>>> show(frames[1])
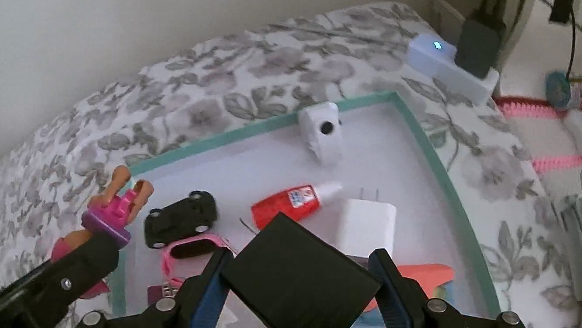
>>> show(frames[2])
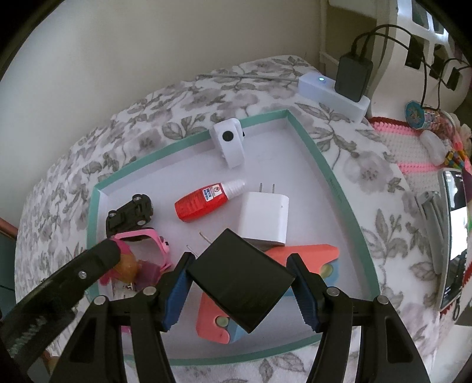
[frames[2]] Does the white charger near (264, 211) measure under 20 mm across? No.
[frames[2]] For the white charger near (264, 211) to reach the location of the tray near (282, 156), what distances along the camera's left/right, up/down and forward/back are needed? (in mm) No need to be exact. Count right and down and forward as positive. [29, -62, 50]
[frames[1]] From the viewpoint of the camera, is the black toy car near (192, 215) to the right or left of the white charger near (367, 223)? left
